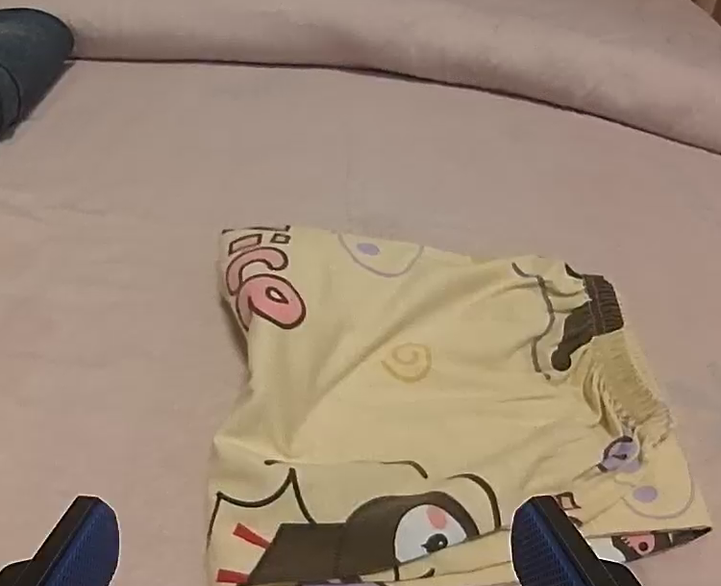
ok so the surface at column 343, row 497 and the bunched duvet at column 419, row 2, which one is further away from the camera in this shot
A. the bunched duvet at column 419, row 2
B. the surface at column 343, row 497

A

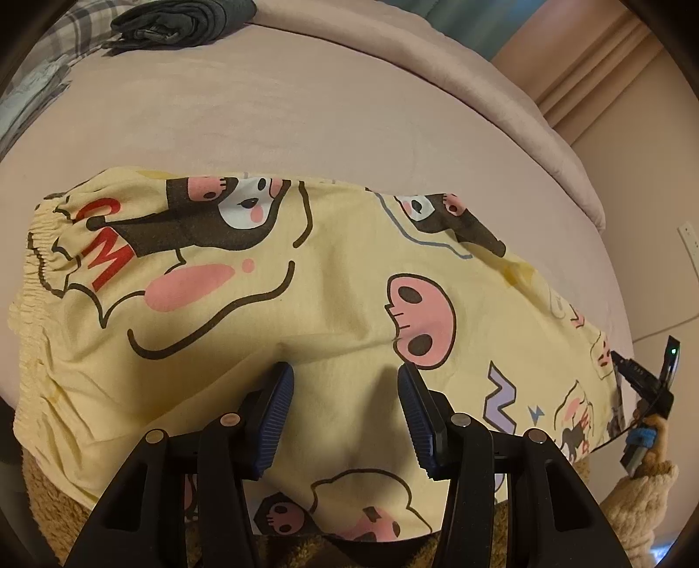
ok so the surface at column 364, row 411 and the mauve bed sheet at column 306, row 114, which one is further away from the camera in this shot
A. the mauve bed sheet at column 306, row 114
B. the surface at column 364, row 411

A

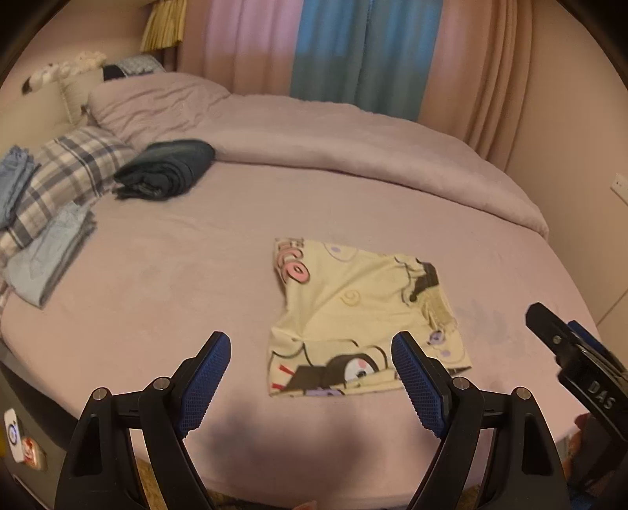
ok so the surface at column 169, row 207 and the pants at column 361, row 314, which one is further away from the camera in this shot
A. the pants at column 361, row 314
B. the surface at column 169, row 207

B

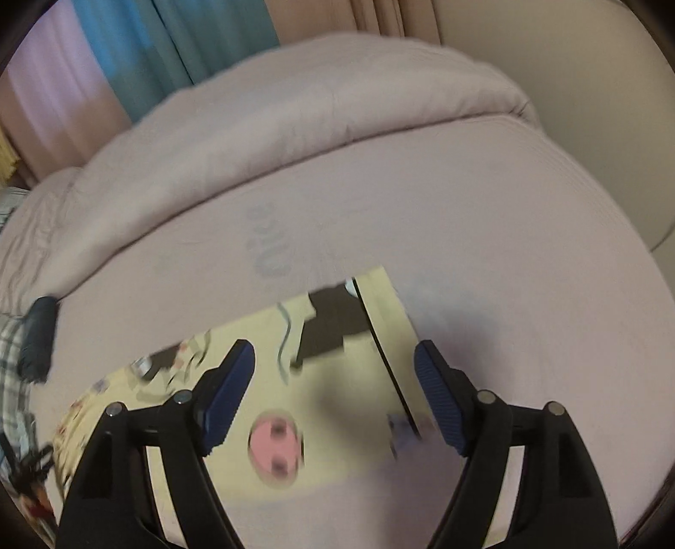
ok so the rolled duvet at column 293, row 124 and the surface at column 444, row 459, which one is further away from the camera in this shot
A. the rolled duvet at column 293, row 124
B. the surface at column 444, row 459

A

